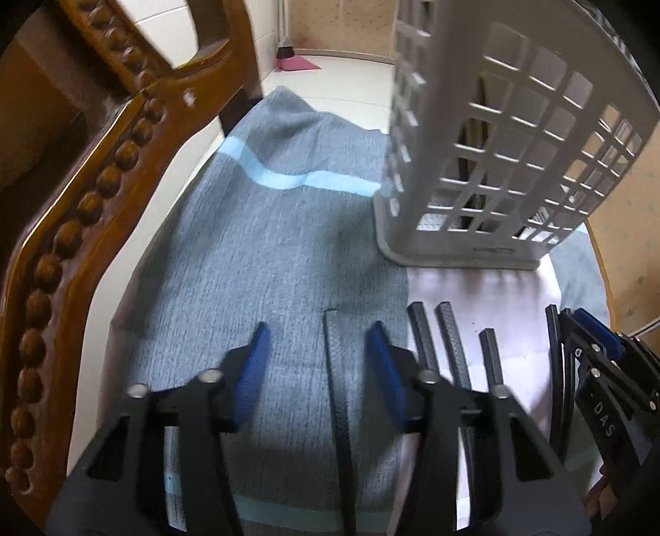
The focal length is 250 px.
[request] From this vantage point, how far off is the grey cloth at (268, 247)?
[reply] 5.8 inches
[request] Which lies at the greater depth: the spot at (272, 239) or the white utensil caddy at (474, 173)?
[reply] The spot at (272, 239)
[request] How far away does the spot at (173, 440) sit from the point where this was shot?
[reply] 3.6 inches
[request] Judging from the image, how far is the white utensil caddy at (474, 173) from the grey cloth at (268, 247)?
[reply] 4.5 inches
[request] From the camera, how far is the spot at (230, 434)?
[reply] 3.9 inches
[request] Is it the case that the spot at (463, 153) is closer to the camera than the spot at (519, 278)? True or false?
[reply] True
[request] What's the distance to the spot at (463, 318) from the camera position?
[reply] 4.9 inches
[request] How far away does the spot at (267, 223) sit from the point where this was shot?
[reply] 6.1 inches
